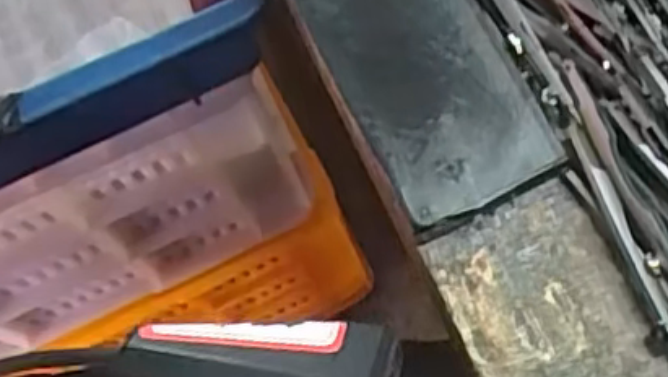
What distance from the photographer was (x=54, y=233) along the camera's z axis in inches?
22.55

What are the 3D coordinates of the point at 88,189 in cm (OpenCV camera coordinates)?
(-14.0, 0.0, 53.9)

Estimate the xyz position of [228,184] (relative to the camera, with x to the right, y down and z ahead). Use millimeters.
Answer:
(-70, -3, 620)

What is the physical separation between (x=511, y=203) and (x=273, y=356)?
0.362 feet

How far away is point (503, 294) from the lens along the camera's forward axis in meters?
0.304

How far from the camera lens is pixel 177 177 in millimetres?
578

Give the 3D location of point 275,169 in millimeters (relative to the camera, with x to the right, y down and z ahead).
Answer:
(-39, -13, 628)

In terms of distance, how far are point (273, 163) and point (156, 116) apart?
163 millimetres

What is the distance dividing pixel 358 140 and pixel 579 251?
8.4cm

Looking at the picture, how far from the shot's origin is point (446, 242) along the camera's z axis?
0.309 metres

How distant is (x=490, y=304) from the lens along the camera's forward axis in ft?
0.994

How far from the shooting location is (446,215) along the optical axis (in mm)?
304

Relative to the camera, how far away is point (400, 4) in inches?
12.86

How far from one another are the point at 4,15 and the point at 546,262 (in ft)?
1.066

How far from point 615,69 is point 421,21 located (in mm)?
71

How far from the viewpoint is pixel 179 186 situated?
0.590m

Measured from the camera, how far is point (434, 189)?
30.5 centimetres
